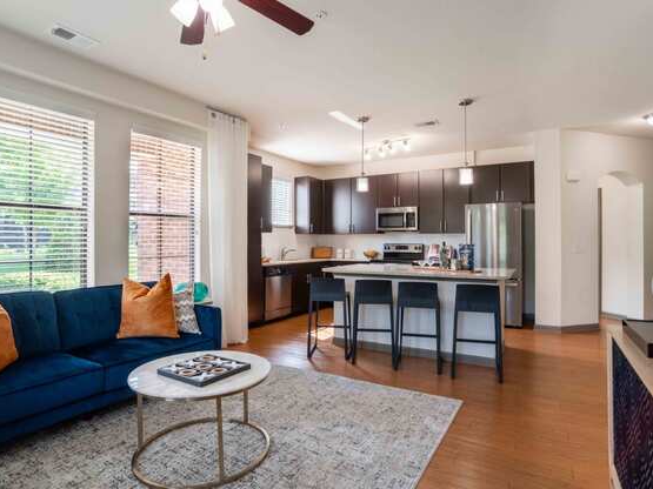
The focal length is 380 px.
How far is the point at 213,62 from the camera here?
3.22 m

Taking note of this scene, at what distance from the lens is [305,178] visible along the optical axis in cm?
701

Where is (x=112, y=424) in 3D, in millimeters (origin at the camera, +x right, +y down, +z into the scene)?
(-1429, 1205, 2520)

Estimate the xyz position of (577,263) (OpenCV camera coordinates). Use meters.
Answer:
(3.39, 0.26, 5.17)

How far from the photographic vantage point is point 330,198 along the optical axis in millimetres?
7309

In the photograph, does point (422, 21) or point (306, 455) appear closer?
point (306, 455)

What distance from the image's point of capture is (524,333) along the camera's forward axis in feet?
16.7

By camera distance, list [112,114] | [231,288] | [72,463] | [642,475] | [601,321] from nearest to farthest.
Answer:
1. [642,475]
2. [72,463]
3. [112,114]
4. [231,288]
5. [601,321]

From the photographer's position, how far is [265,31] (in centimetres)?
273

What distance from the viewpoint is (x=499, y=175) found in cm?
572

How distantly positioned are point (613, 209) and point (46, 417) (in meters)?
7.49

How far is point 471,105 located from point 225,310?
3642mm

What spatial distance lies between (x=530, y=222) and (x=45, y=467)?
5.85 m

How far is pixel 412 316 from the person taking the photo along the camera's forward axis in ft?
13.6

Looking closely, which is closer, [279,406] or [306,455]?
[306,455]

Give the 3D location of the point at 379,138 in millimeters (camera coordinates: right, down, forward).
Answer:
(771, -1555, 5545)

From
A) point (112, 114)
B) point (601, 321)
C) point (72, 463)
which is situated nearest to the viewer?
point (72, 463)

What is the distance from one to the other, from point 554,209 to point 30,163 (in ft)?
19.1

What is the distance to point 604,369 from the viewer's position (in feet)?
12.1

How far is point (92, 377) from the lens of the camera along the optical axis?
244 cm

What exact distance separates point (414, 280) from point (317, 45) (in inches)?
94.0

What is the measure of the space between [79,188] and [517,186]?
17.9 ft
